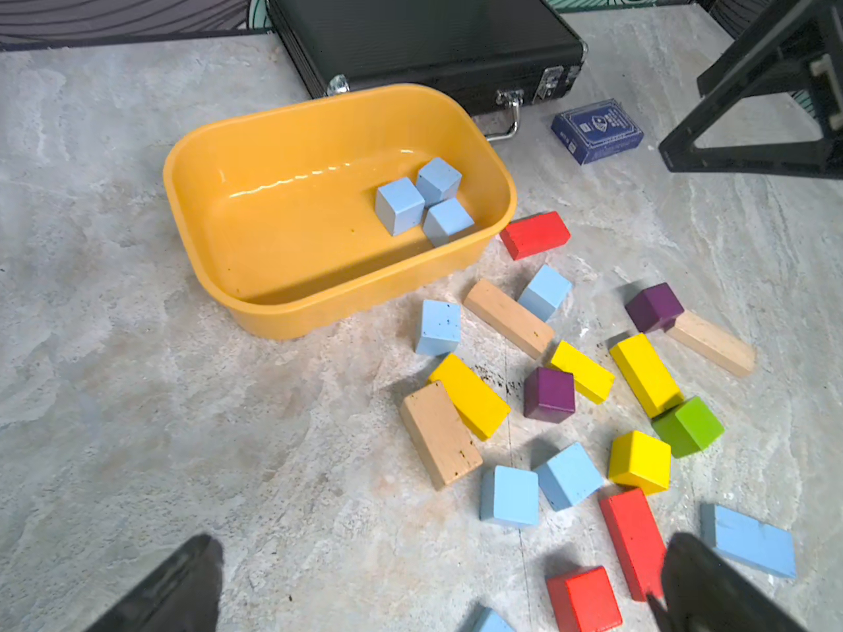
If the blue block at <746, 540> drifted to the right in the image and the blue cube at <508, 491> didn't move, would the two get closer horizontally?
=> No.
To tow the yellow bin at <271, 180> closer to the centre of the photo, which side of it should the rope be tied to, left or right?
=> Right.
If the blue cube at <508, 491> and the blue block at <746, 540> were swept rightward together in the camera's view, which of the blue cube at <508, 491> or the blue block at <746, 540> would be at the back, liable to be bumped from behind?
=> The blue cube.
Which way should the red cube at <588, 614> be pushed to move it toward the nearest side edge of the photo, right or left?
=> Right.
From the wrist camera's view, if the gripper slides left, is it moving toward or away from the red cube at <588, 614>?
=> Away from.
